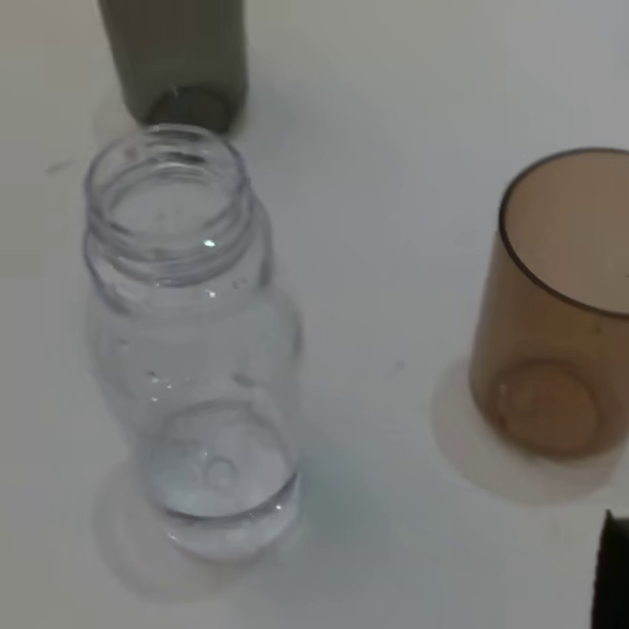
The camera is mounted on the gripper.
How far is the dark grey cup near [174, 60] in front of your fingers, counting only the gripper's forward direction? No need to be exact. 33 centimetres or so.
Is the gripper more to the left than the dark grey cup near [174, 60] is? No
